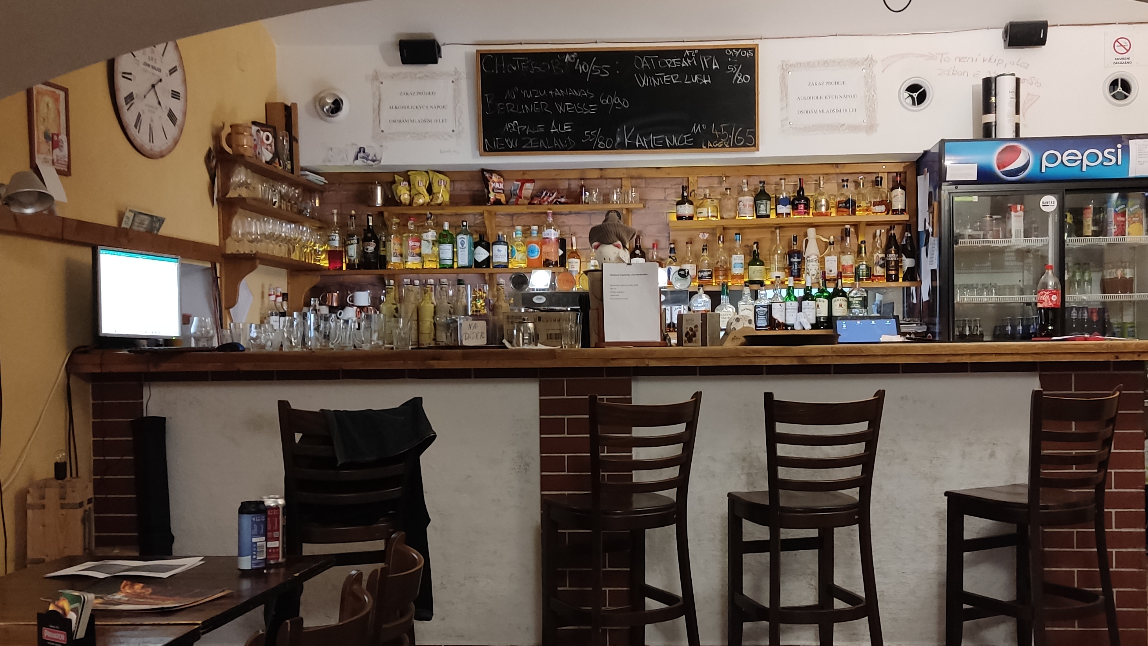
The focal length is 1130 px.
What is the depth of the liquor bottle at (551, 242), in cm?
607.4
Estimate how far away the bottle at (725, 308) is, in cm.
582.0
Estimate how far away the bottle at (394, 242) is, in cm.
648.6
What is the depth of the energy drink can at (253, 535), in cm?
273.4
